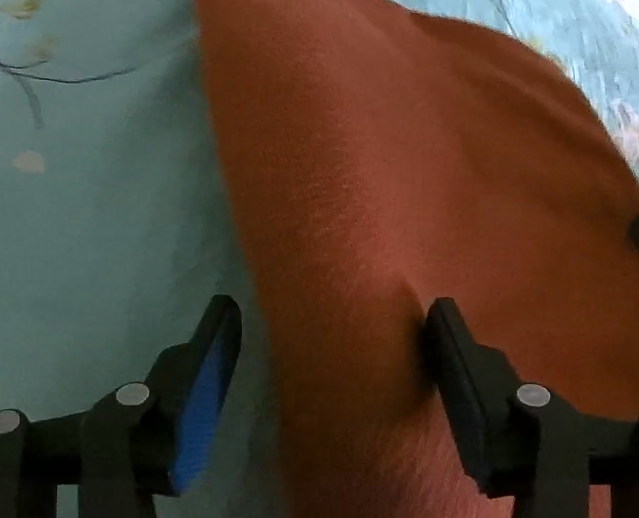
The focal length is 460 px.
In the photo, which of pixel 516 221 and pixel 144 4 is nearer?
pixel 516 221

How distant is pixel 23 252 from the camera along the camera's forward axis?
136 mm

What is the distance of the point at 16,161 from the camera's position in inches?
5.84

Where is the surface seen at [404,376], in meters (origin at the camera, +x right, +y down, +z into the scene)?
(0.021, 0.029, 0.109)

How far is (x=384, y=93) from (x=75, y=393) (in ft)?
0.515

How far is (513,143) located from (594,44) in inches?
11.74

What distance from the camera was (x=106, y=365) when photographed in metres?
0.131

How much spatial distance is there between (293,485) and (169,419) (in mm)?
50

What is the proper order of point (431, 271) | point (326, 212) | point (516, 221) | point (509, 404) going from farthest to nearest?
point (516, 221), point (431, 271), point (326, 212), point (509, 404)

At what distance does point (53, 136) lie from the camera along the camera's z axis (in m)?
0.159

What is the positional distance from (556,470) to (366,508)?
0.052 m

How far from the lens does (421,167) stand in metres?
0.167

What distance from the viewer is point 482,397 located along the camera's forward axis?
8.2 centimetres

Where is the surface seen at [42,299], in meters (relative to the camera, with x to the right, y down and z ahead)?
(-0.091, 0.017, 0.132)

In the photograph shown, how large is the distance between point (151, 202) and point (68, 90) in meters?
0.071

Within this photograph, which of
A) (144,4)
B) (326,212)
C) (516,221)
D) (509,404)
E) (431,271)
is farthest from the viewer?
(144,4)

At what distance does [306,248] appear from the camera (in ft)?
0.408

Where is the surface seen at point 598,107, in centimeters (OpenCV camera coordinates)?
(24.7, -12.5, 33.4)

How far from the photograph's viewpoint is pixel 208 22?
169 mm

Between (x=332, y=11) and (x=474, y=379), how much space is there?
0.562ft

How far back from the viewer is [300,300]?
120mm

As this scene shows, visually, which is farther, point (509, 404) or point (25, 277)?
point (25, 277)

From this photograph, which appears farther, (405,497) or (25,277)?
(25,277)
